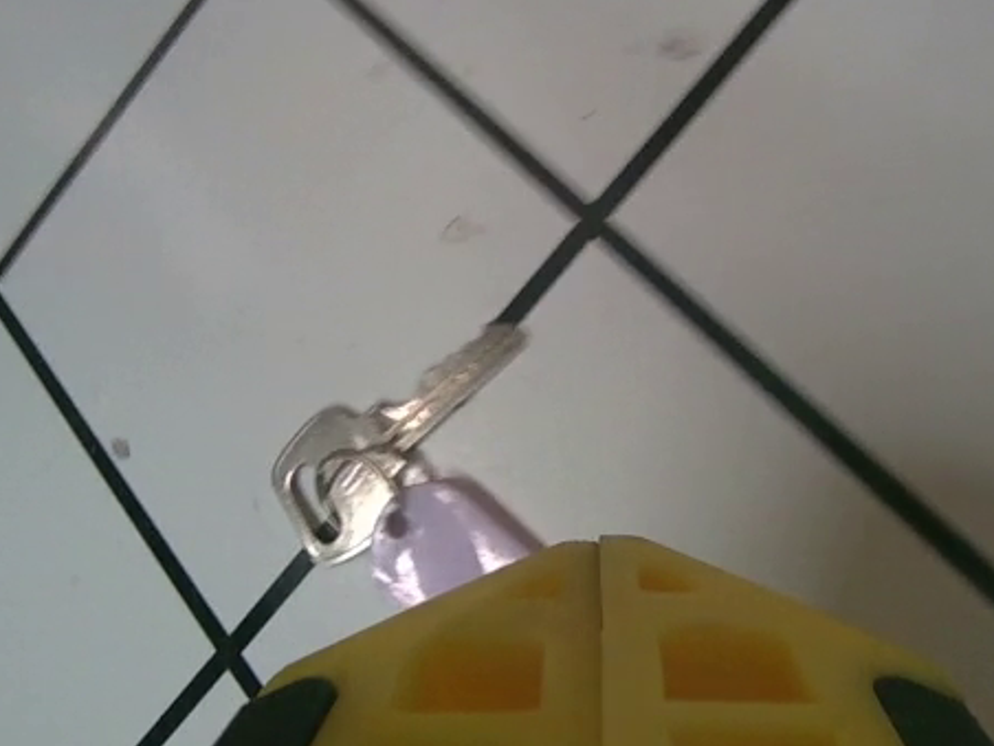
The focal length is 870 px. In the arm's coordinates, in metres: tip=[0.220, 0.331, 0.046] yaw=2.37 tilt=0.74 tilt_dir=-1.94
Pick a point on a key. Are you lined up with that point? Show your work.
Key: at (403, 414)
Where the gripper would land if it went straight down: (687, 549)
Gap right in the image ≈ -0.048 m
Gap up in the image ≈ 0.020 m
Image right, in the arm's axes = (cos(yaw), sin(yaw)) = (cos(2.37), sin(2.37)) = (-0.717, 0.697)
Image up, in the arm's axes = (-sin(yaw), cos(yaw)) = (-0.697, -0.717)
Move = gap right × image right + gap up × image up = -0.048 × (-0.717, 0.697) + 0.020 × (-0.697, -0.717) = (0.020, -0.048) m
New position = tip + move = (0.220, 0.331) + (0.020, -0.048) = (0.240, 0.283) m
Distance to move = √(0.020² + (-0.048)²) = 0.052 m
Lined up (within 0.02 m)? 0.052 ≥ 0.02, so no
